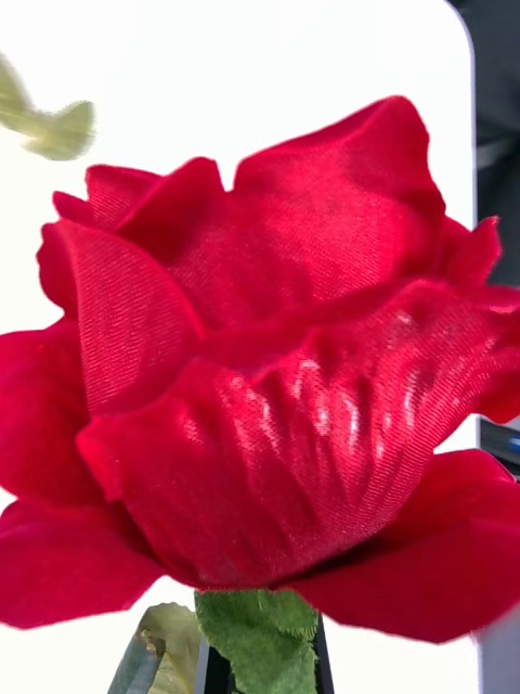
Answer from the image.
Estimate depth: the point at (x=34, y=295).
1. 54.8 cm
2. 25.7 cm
2
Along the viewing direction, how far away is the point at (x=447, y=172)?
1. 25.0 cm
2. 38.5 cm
2
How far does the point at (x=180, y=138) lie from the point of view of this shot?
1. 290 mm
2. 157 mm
1
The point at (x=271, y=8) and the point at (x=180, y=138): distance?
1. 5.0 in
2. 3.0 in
1
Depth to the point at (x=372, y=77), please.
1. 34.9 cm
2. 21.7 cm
1
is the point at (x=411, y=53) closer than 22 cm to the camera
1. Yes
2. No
2
